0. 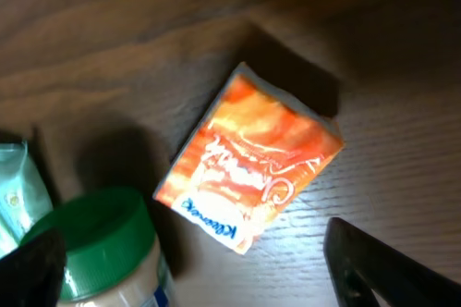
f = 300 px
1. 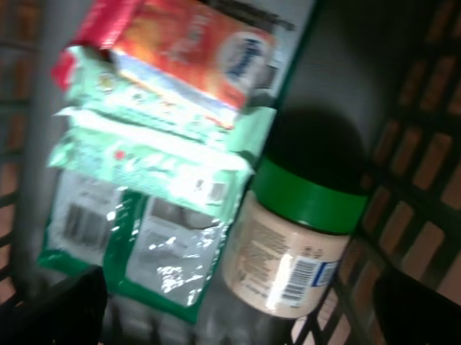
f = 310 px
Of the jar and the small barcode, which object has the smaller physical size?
small barcode
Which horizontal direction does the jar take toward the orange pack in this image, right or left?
left
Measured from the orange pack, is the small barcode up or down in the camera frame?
down
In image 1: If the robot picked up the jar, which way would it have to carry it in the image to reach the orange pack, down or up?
up
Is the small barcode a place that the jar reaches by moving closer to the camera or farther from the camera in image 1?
farther
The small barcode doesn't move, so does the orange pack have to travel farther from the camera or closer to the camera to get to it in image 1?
farther
